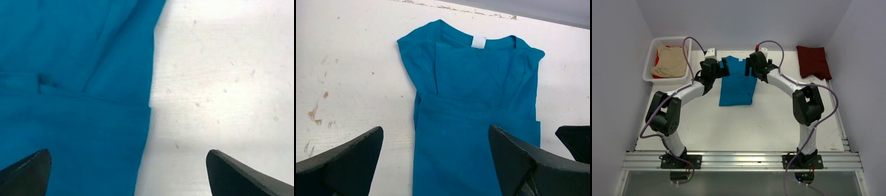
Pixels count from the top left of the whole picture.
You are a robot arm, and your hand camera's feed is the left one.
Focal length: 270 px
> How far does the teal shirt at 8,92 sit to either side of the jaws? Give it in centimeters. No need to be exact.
11 cm to the left
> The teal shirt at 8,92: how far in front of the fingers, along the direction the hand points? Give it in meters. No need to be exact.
about 0.10 m
